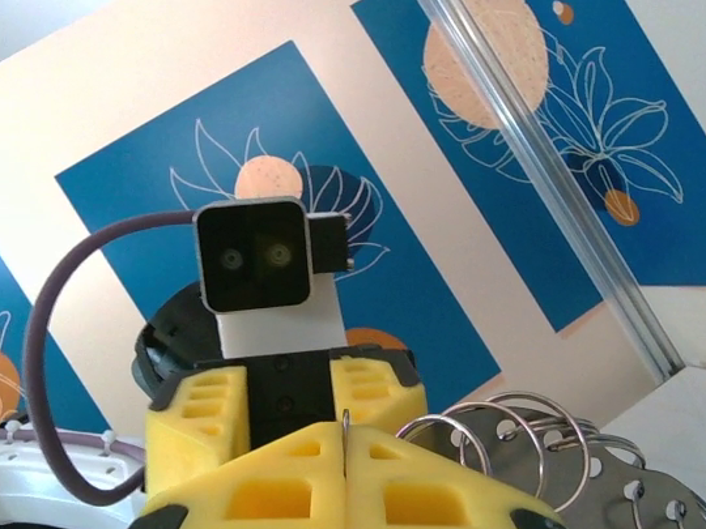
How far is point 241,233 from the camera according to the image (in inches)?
7.54

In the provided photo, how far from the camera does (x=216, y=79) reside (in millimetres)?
768

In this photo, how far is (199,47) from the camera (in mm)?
766

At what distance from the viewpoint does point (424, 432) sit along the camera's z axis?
0.134m

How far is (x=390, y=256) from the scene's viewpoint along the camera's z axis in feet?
2.598

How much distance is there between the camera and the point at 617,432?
725mm

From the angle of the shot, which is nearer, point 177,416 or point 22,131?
point 177,416

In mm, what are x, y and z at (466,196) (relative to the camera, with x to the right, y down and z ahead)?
(177, -107, 812)

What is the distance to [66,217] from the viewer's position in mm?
732

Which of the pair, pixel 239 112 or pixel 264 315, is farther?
pixel 239 112

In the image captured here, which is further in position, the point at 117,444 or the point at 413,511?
the point at 117,444

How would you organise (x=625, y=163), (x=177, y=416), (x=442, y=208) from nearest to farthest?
(x=177, y=416), (x=625, y=163), (x=442, y=208)

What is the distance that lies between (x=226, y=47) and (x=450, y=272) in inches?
19.05

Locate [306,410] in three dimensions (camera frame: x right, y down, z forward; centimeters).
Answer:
(-1.7, 5.4, 18.8)

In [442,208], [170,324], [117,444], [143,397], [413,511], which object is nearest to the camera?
[413,511]

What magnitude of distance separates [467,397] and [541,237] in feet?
0.920

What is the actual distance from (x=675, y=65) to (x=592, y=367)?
471 mm

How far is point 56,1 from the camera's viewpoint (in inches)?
33.70

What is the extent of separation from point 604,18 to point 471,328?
44.8 cm

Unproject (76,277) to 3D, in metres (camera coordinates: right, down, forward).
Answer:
(-0.400, 0.019, 0.730)

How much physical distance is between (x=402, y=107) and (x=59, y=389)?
0.659 metres

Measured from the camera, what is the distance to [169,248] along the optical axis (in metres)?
0.748

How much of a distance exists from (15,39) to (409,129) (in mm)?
676
